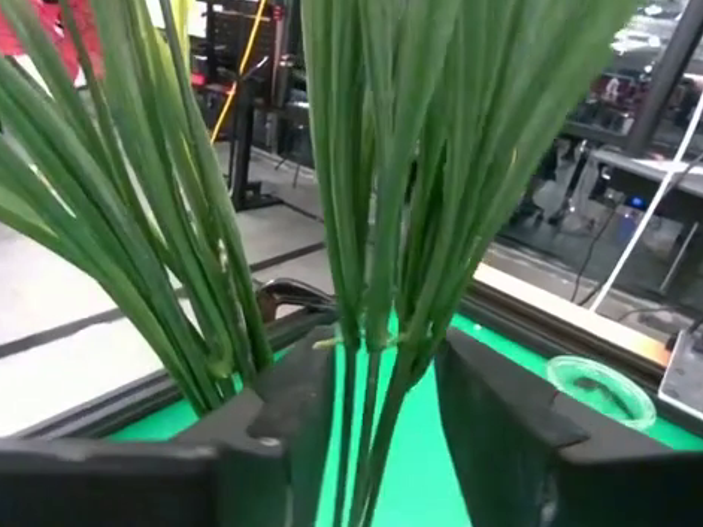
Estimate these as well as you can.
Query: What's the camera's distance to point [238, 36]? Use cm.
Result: 223.9
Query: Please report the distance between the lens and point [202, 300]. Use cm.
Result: 9.6
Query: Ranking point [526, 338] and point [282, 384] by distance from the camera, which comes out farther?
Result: point [526, 338]
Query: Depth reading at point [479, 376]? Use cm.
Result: 8.1
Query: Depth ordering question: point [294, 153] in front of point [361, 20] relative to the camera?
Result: no
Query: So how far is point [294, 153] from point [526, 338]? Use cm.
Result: 334.3
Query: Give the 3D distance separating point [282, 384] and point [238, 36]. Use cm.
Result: 247.0
